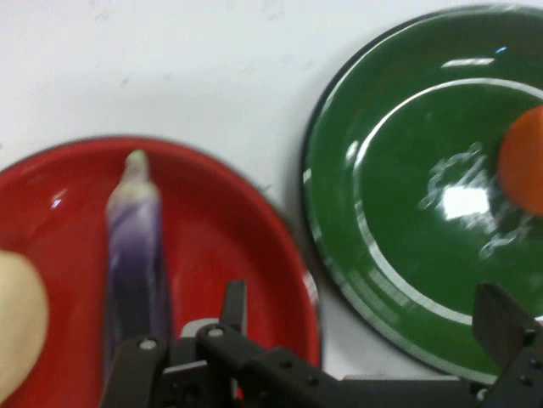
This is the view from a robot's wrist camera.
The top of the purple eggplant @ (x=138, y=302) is 3.7 centimeters above the table.
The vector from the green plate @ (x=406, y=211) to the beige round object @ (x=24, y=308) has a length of 21.7 centimeters.
